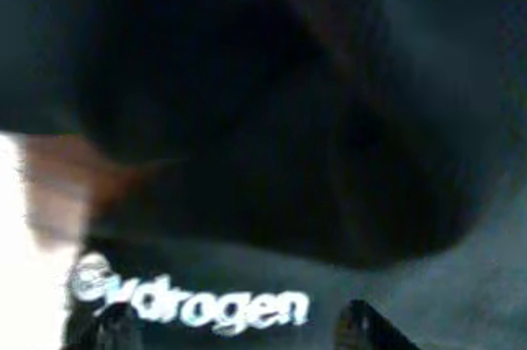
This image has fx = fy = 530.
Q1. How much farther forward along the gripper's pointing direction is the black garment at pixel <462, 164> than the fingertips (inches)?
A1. 1.6 in

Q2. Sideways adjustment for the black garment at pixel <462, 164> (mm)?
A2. right 53 mm

